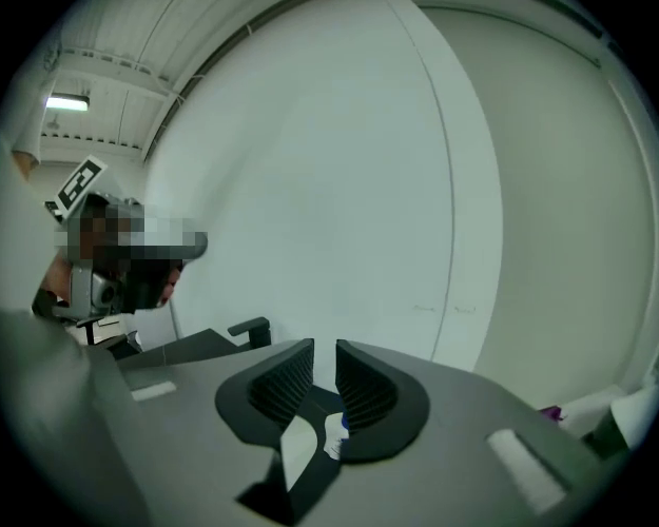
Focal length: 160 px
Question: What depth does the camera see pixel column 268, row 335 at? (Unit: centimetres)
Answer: Looks like 37.4 cm.

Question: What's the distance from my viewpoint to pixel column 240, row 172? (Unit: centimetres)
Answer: Its depth is about 43.3 cm.

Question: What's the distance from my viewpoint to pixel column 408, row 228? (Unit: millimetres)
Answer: I'd estimate 258 mm.

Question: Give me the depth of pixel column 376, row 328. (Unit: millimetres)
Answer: Looks like 299 mm.

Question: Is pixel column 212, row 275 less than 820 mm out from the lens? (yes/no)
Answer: Yes.

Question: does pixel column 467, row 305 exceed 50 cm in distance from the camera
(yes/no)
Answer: No.

